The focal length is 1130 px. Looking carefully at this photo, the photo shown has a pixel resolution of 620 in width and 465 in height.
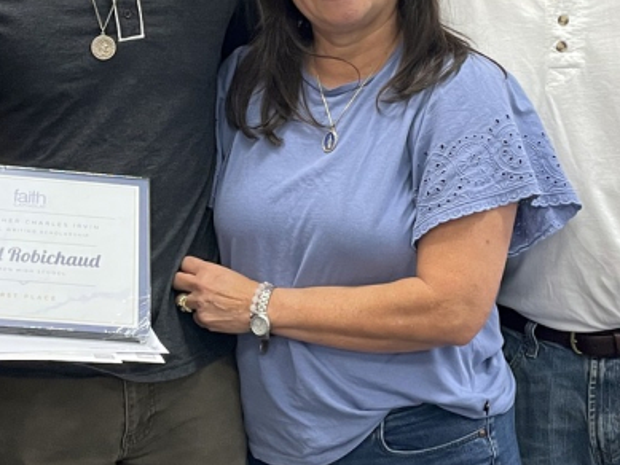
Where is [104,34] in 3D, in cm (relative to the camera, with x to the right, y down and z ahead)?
(-30, -29, 161)

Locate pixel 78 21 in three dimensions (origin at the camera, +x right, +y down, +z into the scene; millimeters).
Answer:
(-337, -307, 1598)

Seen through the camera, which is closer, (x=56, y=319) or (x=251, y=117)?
(x=56, y=319)

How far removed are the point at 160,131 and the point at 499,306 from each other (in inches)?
24.7

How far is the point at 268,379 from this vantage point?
5.50 feet

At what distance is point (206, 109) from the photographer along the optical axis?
1713 mm

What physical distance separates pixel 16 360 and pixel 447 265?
0.61m

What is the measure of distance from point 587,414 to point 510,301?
0.20 m

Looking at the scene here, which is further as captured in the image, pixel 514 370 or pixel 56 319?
pixel 514 370

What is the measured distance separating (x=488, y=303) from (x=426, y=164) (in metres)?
0.21

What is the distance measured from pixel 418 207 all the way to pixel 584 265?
1.12ft

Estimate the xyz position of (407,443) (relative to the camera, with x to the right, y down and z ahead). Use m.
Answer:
(0.13, 0.29, 1.64)

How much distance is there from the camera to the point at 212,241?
1729 mm

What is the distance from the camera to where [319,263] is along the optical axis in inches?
63.6

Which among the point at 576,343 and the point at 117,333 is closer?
the point at 117,333

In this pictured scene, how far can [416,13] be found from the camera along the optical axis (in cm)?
168

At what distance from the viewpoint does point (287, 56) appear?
1.69m

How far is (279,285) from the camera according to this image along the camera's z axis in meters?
1.64

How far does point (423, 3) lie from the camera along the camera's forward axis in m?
1.67

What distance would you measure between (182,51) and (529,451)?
2.72 feet

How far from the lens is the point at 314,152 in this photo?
1.63 m
